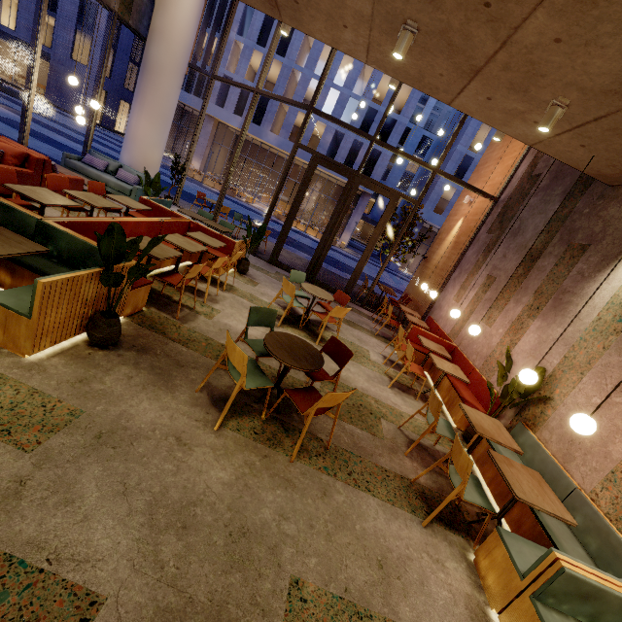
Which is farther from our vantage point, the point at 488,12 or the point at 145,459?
the point at 488,12

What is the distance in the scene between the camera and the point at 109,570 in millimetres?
1794

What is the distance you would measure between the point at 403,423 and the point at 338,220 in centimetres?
673

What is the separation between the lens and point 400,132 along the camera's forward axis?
29719 millimetres

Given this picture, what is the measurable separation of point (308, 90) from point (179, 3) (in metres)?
28.8

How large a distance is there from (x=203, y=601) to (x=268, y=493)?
888mm

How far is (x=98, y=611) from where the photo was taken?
5.36ft

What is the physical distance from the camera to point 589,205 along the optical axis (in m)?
5.43

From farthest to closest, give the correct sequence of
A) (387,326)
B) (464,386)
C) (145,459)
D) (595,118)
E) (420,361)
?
(387,326)
(420,361)
(464,386)
(595,118)
(145,459)

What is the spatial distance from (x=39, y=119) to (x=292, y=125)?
777 inches

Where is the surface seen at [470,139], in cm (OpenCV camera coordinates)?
(1504, -1613, 2925)

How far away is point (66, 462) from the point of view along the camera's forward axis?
7.25ft

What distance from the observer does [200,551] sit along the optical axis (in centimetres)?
208

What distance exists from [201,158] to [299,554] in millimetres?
37722

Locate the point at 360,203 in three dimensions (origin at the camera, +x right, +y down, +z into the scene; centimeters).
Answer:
(518, -1133, 3281)

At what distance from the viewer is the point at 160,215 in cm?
713

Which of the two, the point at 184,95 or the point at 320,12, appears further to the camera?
the point at 184,95

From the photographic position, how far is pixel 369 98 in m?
29.2

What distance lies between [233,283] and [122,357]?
143 inches

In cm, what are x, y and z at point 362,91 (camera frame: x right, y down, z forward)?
(585, -2515, 3569)

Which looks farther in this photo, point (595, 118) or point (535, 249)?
point (535, 249)

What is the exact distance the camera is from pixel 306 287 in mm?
6383

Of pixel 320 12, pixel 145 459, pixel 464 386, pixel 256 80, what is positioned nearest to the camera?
pixel 145 459
